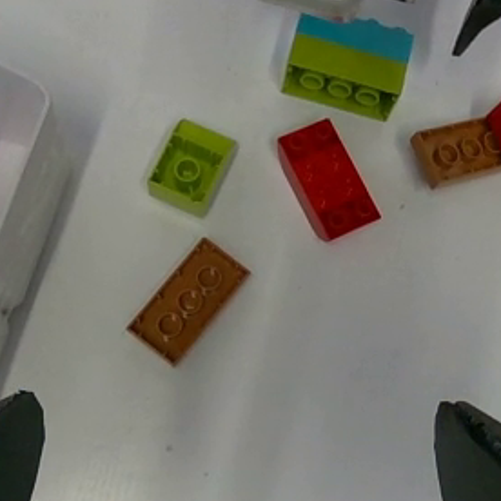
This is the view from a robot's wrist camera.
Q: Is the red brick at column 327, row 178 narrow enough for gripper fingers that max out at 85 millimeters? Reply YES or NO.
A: YES.
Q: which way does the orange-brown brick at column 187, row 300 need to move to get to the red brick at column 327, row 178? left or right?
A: Right.
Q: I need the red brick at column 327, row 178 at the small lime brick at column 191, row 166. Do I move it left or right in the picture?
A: Left.
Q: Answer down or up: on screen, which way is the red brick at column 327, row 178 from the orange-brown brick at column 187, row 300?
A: Up.
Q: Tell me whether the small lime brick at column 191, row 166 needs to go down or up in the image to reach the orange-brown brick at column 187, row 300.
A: Down.
